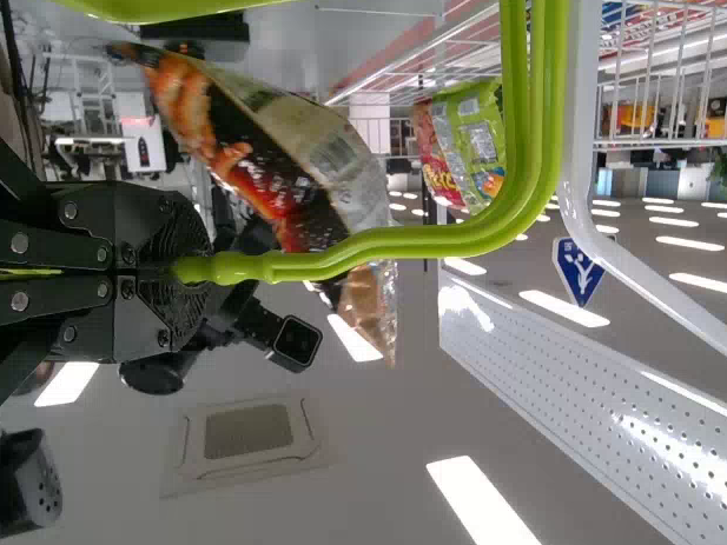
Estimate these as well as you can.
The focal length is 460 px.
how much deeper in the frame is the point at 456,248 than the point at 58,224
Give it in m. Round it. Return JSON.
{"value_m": 0.05}

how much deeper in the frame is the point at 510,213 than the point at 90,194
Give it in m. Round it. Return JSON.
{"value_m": 0.04}

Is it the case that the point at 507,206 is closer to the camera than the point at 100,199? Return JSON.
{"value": false}

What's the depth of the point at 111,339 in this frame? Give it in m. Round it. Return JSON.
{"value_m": 0.15}

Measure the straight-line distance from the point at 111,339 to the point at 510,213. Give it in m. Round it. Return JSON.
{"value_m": 0.15}

